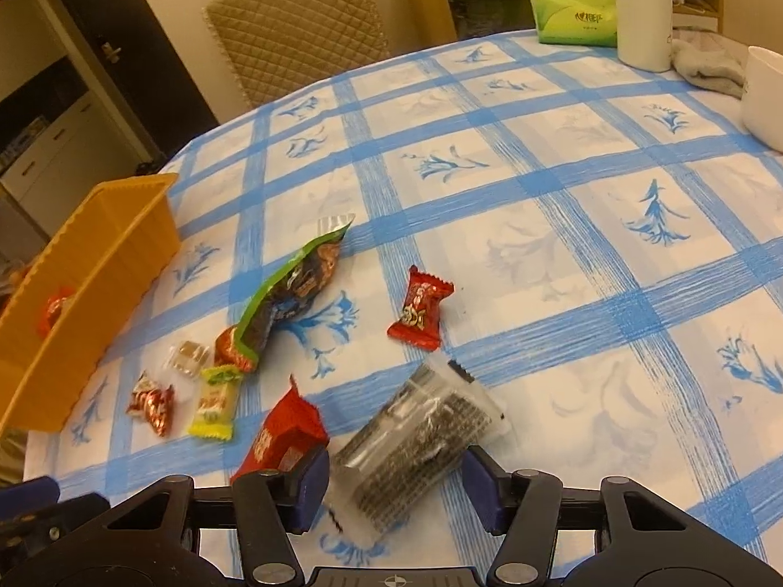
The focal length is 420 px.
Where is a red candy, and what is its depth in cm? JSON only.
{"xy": [415, 328], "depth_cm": 21.4}
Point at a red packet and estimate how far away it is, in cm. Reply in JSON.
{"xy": [292, 427], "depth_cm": 17.7}
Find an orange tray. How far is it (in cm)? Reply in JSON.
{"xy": [117, 243], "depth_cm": 26.6}
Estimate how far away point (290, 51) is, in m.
0.865
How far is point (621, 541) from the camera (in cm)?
6.0
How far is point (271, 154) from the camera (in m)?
0.392
